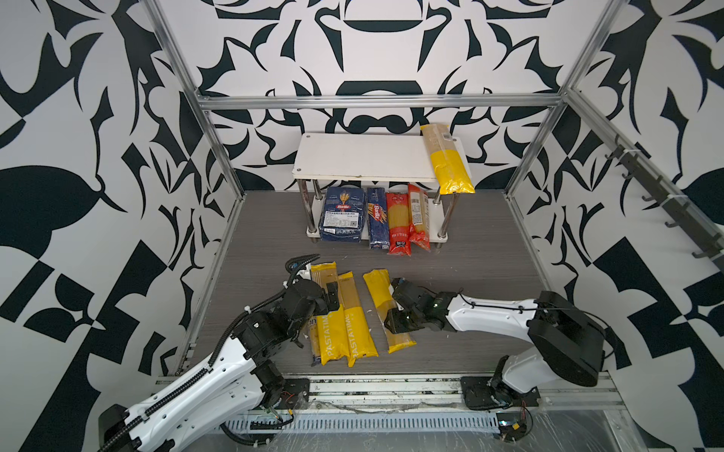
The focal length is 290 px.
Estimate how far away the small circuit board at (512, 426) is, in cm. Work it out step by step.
True span ≈ 6.8 cm
Edge pixels: (498, 426), (526, 426)
Span in pixels = 526 - 498 = 28 px
Distance = focal length × true span / span in pixels = 290 × 6.8 / 28 = 70.4 cm
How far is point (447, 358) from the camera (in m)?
0.81
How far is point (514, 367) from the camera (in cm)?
60.9
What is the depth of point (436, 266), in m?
1.01
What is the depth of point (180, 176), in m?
0.89
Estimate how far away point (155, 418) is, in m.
0.42
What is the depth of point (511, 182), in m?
1.23
